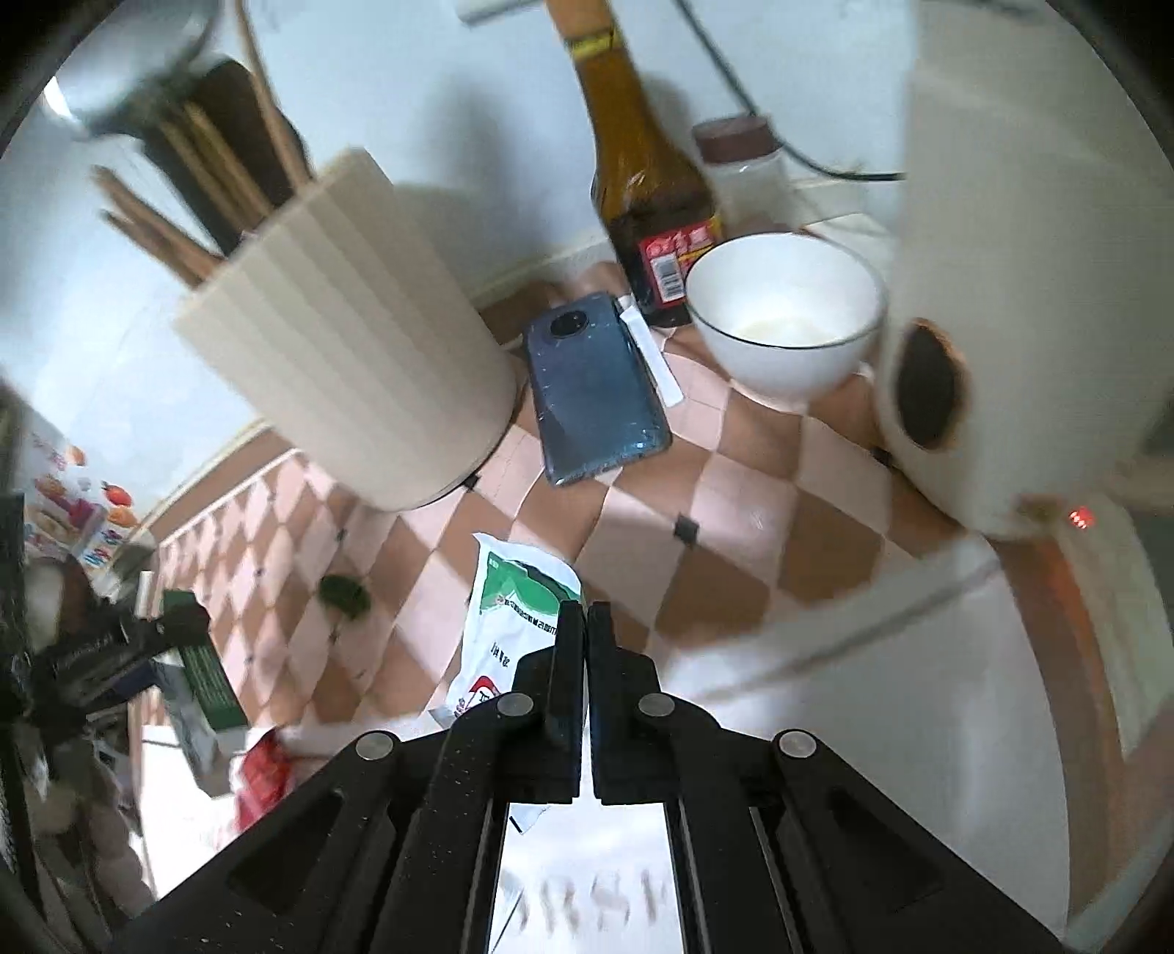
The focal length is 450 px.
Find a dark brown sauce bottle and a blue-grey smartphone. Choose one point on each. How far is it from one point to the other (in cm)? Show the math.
Dark brown sauce bottle: pixel (654, 200), depth ≈ 23.1 cm
Blue-grey smartphone: pixel (596, 405), depth ≈ 28.4 cm
Difference in the image plane ≈ 12.8 cm
Depth difference = 28.4 - 23.1 = 5.3 cm
Distance = √(difference in the image plane² + depth difference²) = √(12.8² + 5.3²) = 13.9 cm
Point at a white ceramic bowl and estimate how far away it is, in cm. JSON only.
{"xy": [789, 312], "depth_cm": 25.9}
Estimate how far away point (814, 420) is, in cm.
23.3
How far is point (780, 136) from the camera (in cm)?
25.2
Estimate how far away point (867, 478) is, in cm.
20.6
